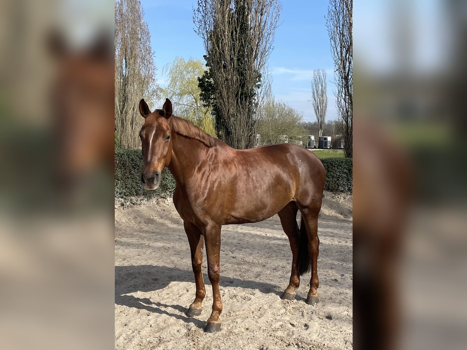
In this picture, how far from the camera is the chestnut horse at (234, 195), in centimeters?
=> I'd estimate 435.2 cm.
